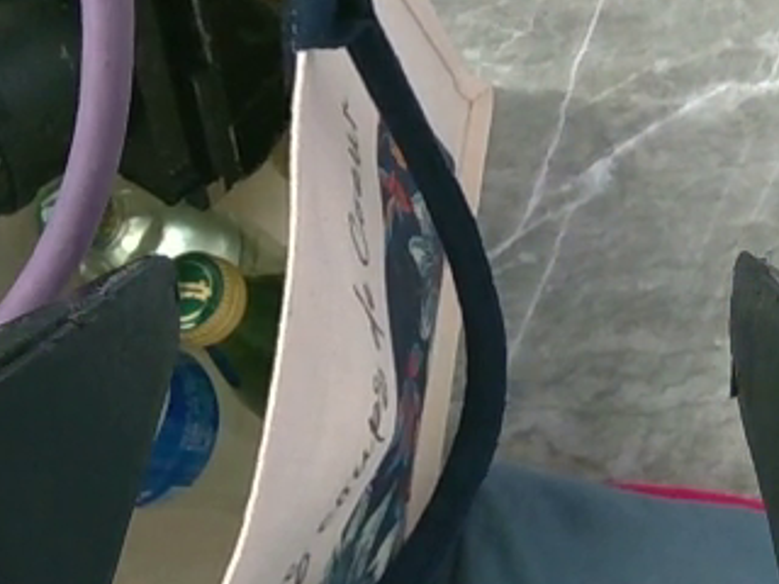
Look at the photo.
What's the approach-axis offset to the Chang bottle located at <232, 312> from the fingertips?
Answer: around 0.071 m
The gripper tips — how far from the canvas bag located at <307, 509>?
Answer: around 0.110 m
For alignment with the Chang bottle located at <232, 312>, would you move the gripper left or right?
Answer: left
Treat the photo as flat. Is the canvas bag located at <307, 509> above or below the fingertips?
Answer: below
